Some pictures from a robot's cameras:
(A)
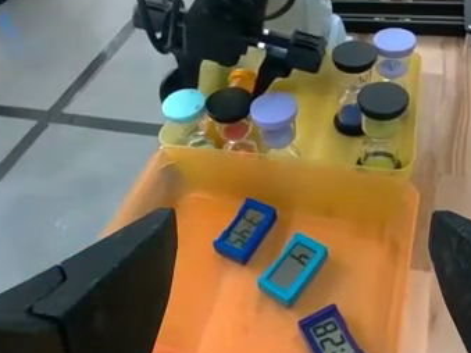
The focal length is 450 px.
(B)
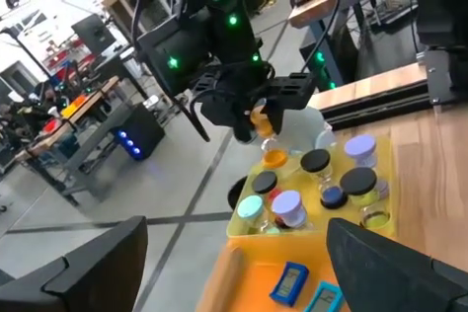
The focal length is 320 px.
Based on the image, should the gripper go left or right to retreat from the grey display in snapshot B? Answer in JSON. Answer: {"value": "left"}
